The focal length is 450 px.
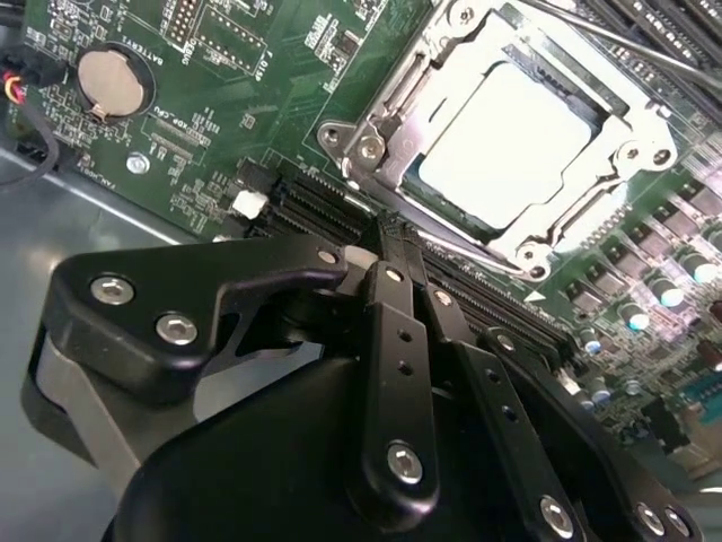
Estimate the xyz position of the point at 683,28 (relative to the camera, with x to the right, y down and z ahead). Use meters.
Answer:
(0.091, -0.068, 0.125)

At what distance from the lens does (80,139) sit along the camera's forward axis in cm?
15.4

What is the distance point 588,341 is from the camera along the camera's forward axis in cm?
18.3

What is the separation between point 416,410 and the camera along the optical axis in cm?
7.4

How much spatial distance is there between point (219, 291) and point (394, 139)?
0.083 meters

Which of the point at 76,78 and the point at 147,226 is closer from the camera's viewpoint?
the point at 76,78

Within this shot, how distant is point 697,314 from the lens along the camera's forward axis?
0.182 metres

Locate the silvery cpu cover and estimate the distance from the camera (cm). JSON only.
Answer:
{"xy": [632, 130], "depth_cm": 13.7}

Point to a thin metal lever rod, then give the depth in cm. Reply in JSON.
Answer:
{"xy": [653, 55], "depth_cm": 12.9}

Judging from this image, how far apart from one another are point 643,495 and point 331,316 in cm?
7.3

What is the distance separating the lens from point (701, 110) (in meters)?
0.137

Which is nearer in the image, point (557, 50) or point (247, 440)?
point (247, 440)

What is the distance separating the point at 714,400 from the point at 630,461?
5.83 inches

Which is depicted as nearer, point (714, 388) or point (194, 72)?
point (194, 72)

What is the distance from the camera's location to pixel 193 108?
146 mm

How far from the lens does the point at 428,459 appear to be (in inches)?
2.58

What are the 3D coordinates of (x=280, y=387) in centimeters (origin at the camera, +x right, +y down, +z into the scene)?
(-1.3, 2.0, 7.5)

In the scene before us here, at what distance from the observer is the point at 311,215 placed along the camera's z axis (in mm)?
161

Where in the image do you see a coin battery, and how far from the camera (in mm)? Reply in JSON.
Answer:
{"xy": [109, 80], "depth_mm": 136}

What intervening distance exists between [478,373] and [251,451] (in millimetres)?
50
